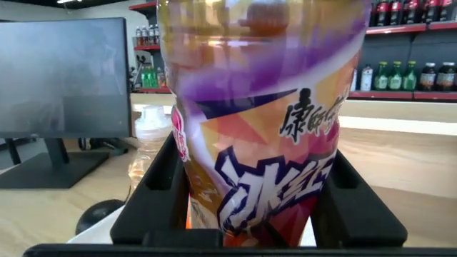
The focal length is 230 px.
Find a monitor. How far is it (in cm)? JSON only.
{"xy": [63, 75], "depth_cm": 53.9}
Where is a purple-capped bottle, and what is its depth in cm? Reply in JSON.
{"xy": [264, 121], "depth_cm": 6.1}
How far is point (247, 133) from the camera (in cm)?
6.3
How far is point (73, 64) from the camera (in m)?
0.535
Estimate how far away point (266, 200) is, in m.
0.074
